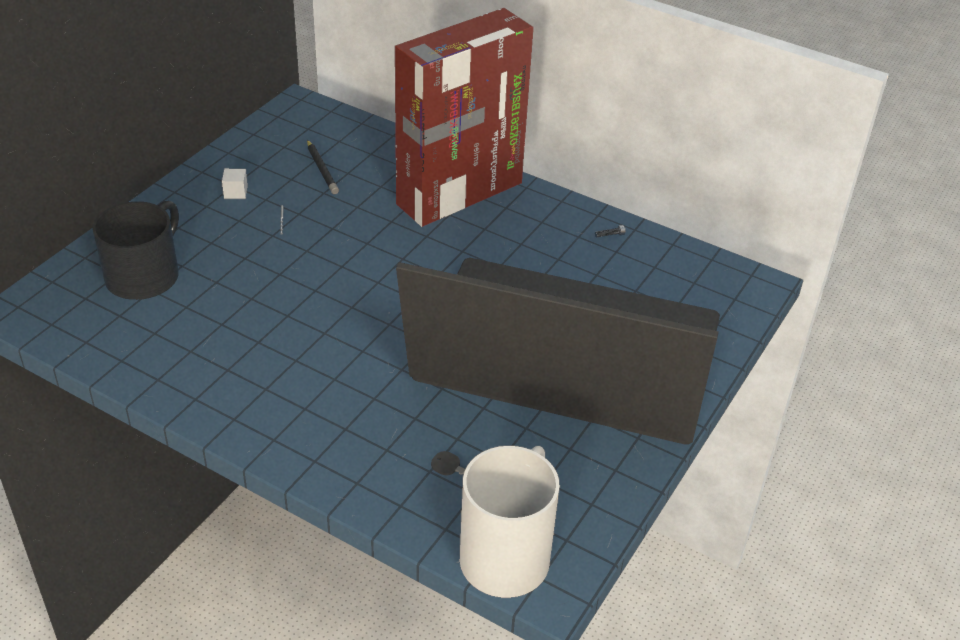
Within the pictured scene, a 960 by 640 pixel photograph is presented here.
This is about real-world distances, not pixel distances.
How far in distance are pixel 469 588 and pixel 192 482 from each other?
3.031 feet

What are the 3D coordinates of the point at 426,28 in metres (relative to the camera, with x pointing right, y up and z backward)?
(-0.074, 0.401, -1.687)

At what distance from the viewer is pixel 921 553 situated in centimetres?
204.0

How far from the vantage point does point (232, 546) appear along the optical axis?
78.64 inches

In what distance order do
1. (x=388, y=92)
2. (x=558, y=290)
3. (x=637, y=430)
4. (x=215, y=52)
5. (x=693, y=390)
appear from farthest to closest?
(x=388, y=92)
(x=215, y=52)
(x=558, y=290)
(x=637, y=430)
(x=693, y=390)

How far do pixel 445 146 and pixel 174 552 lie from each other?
2.935 feet

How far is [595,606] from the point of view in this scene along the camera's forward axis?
1.149 metres

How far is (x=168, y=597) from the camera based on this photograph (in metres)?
1.921

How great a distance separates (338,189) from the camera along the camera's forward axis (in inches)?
62.21

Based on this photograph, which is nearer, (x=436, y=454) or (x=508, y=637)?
(x=436, y=454)

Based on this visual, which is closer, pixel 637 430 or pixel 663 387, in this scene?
pixel 663 387

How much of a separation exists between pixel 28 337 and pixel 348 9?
0.673m

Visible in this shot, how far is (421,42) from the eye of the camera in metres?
1.422

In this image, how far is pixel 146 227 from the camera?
145.5cm

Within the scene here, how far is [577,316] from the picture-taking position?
1.159m

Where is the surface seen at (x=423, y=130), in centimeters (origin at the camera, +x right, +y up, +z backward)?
(-6.6, 22.3, -144.3)

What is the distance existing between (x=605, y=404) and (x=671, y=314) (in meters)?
0.201
